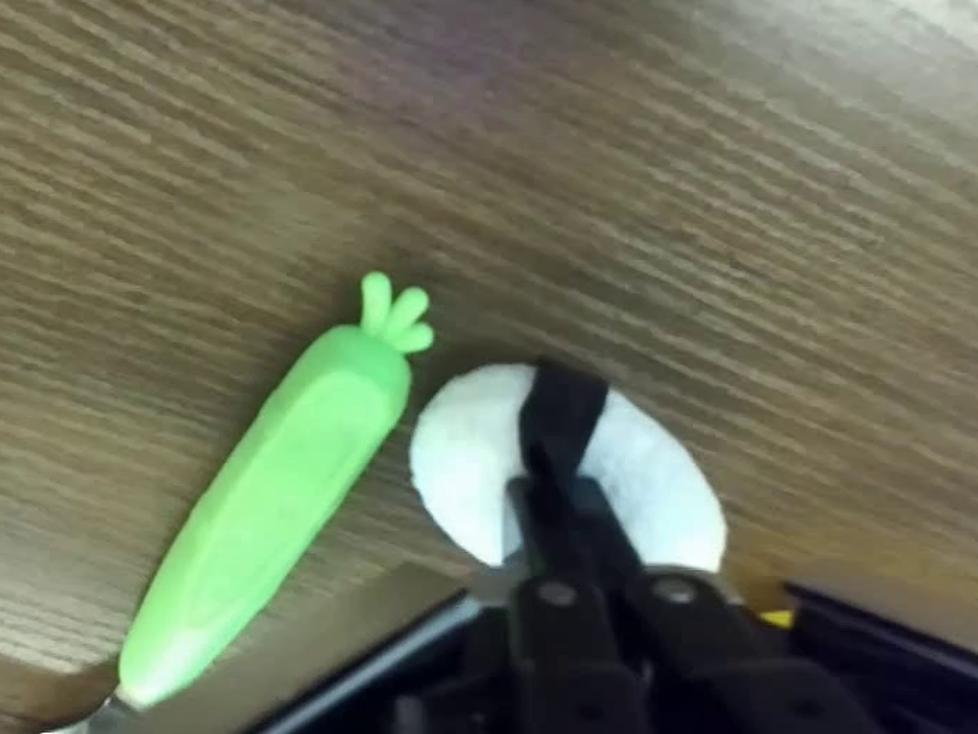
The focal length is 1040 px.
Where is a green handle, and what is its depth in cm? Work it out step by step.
Pixel: (267, 508)
Edge pixels: (131, 701), (416, 287)
Span in the image = sqrt((416 - 131)**2 + (701 - 287)**2) = 503 px
Physical span ~ 9.6 cm
Depth = focal length * physical span / span in the image = 1040 * 9.6 / 503 = 19.8 cm
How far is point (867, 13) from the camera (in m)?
0.168
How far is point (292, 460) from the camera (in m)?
0.182
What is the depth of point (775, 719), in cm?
9.5
